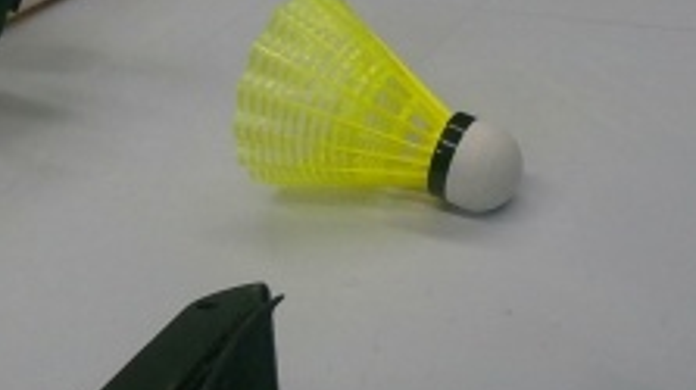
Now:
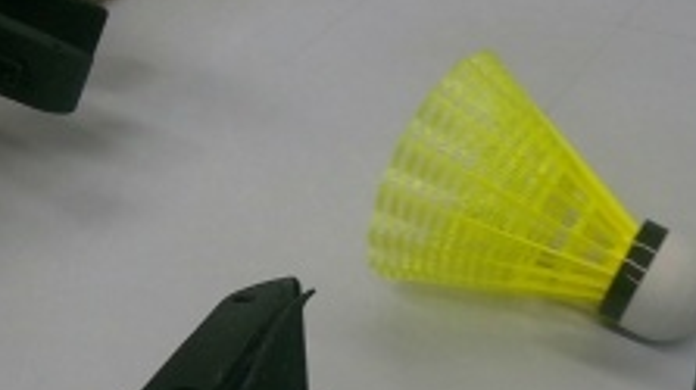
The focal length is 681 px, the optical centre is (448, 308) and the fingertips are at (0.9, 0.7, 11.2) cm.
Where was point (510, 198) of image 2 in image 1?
[346, 92]
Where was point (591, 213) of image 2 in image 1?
[414, 105]
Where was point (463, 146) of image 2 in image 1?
[305, 52]
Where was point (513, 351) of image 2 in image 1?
[364, 232]
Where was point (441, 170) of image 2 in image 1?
[288, 71]
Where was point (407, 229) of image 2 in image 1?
[264, 123]
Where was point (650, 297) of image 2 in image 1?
[463, 171]
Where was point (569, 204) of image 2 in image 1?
[396, 97]
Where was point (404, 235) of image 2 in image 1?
[262, 128]
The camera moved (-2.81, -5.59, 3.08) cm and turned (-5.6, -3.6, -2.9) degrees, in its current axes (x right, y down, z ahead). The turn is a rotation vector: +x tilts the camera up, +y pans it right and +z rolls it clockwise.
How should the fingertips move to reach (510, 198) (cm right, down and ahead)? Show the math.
Match in image 1: (346, 92)
Lens distortion: small
Corrected for the turn = (346, 92) rotated by (5.6, 3.6, 2.9) degrees = (400, 14)
Disparity in y = 14 − 198 = -184 px
Pixels from centre = 14 − 308 = -294 px
Depth = (focal length × move down − pixels from centre × move ahead) ÷ disparity = (681 × (-5.59) − (-294) × 3.08) ÷ (-184) = (-3806.79 − (-905.52)) ÷ (-184) = -2901.27 ÷ (-184) = 15.8 cm
Right of the camera = (x − centre x) × depth ÷ focal length = (510 − 448) × 15.8 ÷ 681 = 1.4 cm
Down from the camera = (y − centre y) × depth ÷ focal length = (198 − 308) × 15.8 ÷ 681 = -2.6 cm
Offset = (right, down, depth) − fingertips = (1.4, -2.6, 15.8) − (0.9, 0.7, 11.2) = (0.5, -3.3, 4.6) cm
Is that point where the fingertips would close? no
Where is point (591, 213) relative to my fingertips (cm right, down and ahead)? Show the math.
Match in image 1: (414, 105)
Lens distortion: small
Corrected for the turn = (414, 105) rotated by (5.6, 3.6, 2.9) degrees = (469, 30)
Disparity in y = 30 − 213 = -183 px
Pixels from centre = 30 − 308 = -278 px
Depth = (focal length × move down − pixels from centre × move ahead) ÷ disparity = (681 × (-5.59) − (-278) × 3.08) ÷ (-183) = (-3806.79 − (-856.24)) ÷ (-183) = -2950.55 ÷ (-183) = 16.1 cm
Right of the camera = (x − centre x) × depth ÷ focal length = (591 − 448) × 16.1 ÷ 681 = 3.4 cm
Down from the camera = (y − centre y) × depth ÷ focal length = (213 − 308) × 16.1 ÷ 681 = -2.2 cm
Offset = (right, down, depth) − fingertips = (3.4, -2.2, 16.1) − (0.9, 0.7, 11.2) = (2.5, -2.9, 4.9) cm
Is that point where the fingertips would close? no
